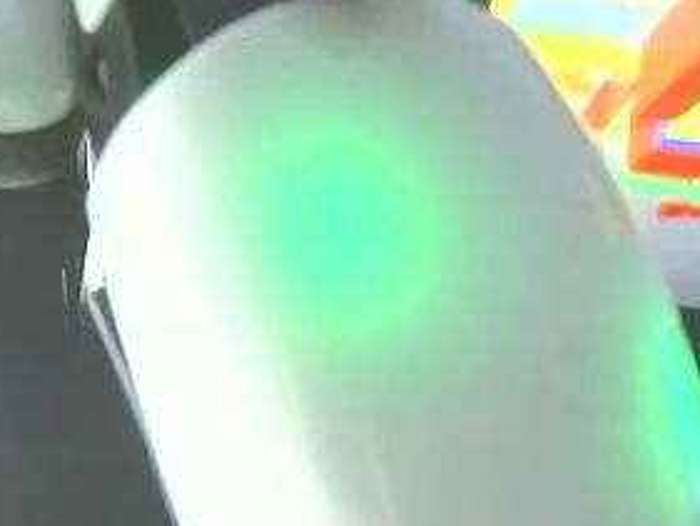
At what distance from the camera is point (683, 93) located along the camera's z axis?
251 millimetres

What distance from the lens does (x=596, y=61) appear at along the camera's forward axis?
11.65 inches

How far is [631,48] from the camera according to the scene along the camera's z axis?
0.28 metres

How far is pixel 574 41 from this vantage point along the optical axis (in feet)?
0.93
